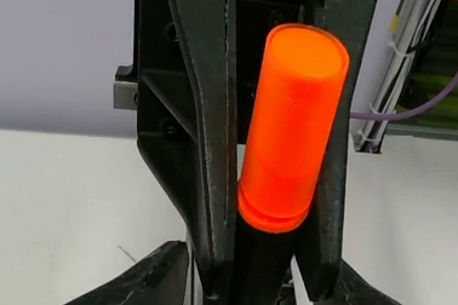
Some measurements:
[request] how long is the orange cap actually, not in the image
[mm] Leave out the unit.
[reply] 41
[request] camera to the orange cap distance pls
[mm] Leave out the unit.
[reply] 81
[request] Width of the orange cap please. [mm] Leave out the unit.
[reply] 15
